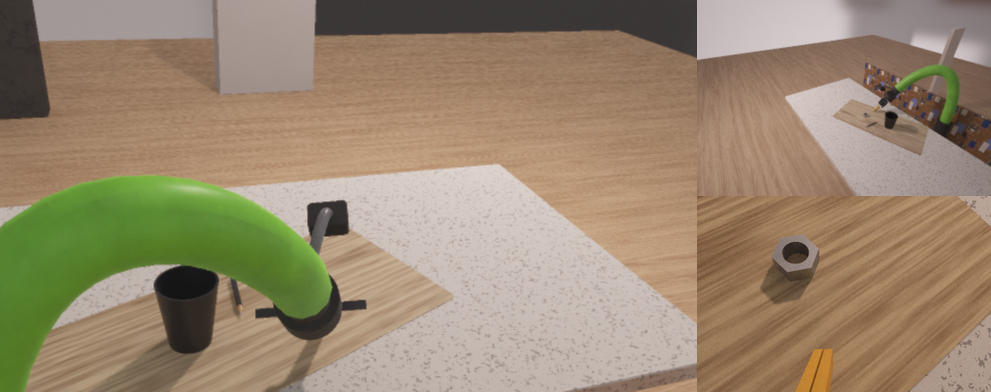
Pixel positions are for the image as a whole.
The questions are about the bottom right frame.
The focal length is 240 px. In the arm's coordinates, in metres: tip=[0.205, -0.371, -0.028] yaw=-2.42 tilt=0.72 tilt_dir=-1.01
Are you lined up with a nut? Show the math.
Nut: at (792, 248)
Going straight down, the gripper lands at: (824, 359)
Offset right in the picture ~ -0.031 m
Offset up in the picture ~ 0.089 m
Picture right, in the arm's axes = (cos(yaw), sin(yaw)) = (cos(-2.42), sin(-2.42)) = (-0.751, -0.661)
Picture up, in the arm's axes = (-sin(yaw), cos(yaw)) = (0.661, -0.751)
Move = offset right * picture right + offset up * picture up = -0.031 * (-0.751, -0.661) + 0.089 * (0.661, -0.751) = (0.082, -0.046) m
Target = tip + move = (0.205, -0.371) + (0.082, -0.046) = (0.287, -0.417) m
Length of the move = sqrt(0.082**2 + (-0.046)**2) = 0.094 m
Lined up (within 0.02 m)? 0.094 >= 0.02, so no
